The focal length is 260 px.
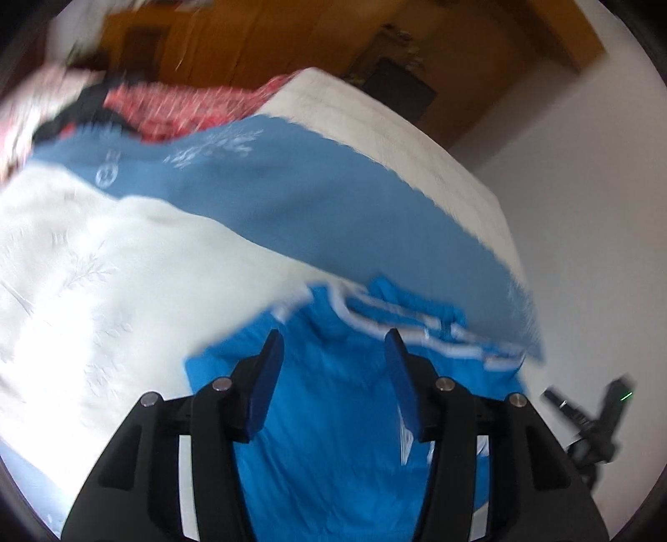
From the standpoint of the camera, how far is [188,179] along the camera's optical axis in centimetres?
25.5

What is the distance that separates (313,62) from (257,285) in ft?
5.769

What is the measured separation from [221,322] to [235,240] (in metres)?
0.091

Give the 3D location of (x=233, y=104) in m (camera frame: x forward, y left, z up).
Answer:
(0.659, 0.337, 0.563)

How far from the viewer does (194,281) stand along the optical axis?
21.7cm

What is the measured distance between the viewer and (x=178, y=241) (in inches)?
8.77

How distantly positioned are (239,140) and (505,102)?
8.588ft

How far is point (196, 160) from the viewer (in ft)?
0.891

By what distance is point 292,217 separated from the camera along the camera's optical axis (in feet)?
1.035

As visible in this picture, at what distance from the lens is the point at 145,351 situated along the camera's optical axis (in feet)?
0.551

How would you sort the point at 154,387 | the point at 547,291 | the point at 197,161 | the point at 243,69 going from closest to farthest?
the point at 154,387
the point at 197,161
the point at 547,291
the point at 243,69

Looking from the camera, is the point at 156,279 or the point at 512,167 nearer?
the point at 156,279

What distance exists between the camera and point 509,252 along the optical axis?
2.510 ft

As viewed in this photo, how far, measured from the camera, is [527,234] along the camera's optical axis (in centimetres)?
117.5

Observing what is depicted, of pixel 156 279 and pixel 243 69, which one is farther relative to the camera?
pixel 243 69

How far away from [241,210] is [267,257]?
0.221 ft

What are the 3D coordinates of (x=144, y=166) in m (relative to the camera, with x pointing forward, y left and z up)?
(0.238, 0.244, 0.138)
